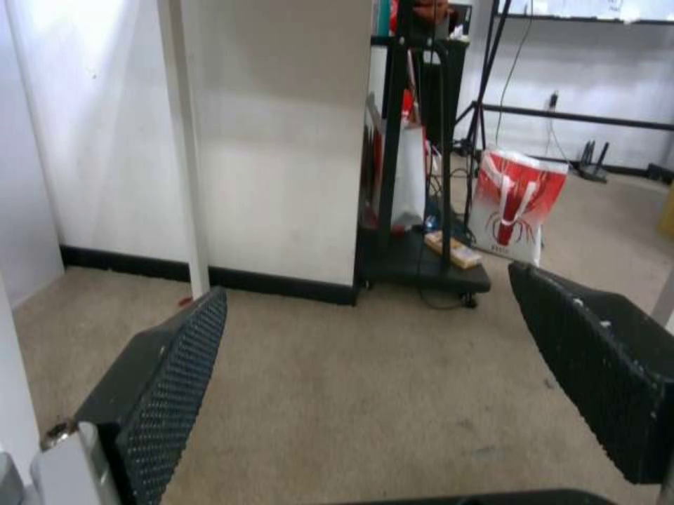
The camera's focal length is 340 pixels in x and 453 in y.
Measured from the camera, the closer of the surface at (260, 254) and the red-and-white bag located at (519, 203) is the surface at (260, 254).
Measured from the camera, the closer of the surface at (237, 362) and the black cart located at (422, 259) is the surface at (237, 362).
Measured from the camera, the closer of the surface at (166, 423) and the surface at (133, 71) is the surface at (166, 423).
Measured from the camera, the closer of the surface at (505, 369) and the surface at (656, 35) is the surface at (505, 369).
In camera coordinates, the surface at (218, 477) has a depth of 0.590 m.
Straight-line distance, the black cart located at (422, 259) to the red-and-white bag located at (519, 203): 0.455 m.
